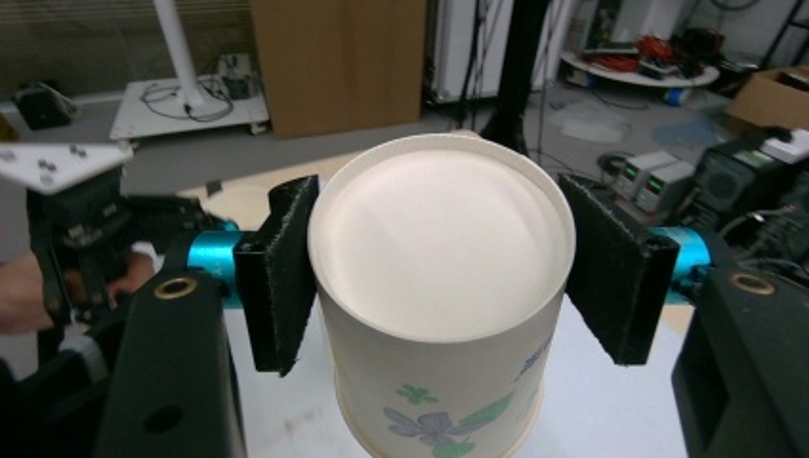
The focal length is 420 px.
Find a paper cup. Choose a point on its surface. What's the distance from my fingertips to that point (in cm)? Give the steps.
Where the fingertips would meet: pixel (437, 252), depth ≈ 11.2 cm
Paper cup: pixel (441, 233), depth ≈ 9.2 cm
Ahead = object depth - fingertip depth = 9.2 - 11.2 = -2.0 cm
Right of the fingertips ≈ -0.1 cm
Down from the fingertips ≈ -0.5 cm
Total distance = sqrt(ahead^2 + right^2 + down^2) = sqrt((-2.0)^2 + (-0.1)^2 + (-0.5)^2) = 2.1 cm
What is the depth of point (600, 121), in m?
2.25
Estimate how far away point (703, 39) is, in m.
2.51
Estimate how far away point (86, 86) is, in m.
2.22
